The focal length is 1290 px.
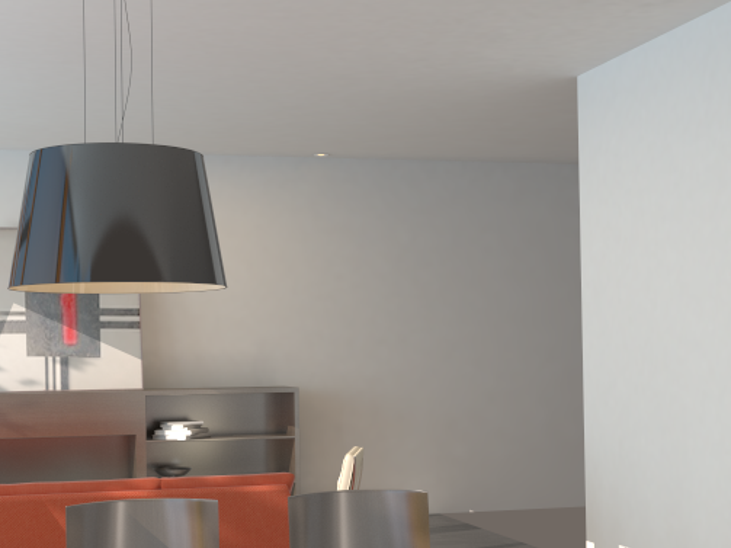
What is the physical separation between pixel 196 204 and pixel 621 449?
16.0ft

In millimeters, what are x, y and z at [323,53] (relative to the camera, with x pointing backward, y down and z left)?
(-7417, -1260, 242)

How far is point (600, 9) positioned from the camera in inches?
260

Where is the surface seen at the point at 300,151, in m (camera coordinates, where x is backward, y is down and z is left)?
(-10.96, -1.03, 0.56)

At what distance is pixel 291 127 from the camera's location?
977 centimetres

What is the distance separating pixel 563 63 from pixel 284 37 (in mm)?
1801

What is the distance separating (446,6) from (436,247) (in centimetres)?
518

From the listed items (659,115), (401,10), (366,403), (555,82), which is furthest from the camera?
(366,403)

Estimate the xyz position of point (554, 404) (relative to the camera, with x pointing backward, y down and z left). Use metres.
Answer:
(-11.77, 1.20, -1.72)

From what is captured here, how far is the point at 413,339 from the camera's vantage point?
37.5 feet

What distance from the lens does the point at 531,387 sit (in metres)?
11.7

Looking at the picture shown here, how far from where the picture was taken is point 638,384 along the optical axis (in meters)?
7.38

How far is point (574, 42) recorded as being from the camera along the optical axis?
7.30m

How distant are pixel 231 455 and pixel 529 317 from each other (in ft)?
9.90

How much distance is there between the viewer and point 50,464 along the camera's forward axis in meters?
9.85

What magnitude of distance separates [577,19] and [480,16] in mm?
524

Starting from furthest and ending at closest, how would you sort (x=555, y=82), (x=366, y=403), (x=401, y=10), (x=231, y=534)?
(x=366, y=403) → (x=555, y=82) → (x=401, y=10) → (x=231, y=534)

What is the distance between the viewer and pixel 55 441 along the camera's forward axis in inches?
389

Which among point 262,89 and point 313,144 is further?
point 313,144

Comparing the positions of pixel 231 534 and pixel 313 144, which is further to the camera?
pixel 313 144

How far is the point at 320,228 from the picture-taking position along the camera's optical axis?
11267 mm

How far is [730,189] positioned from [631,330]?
4.14 feet
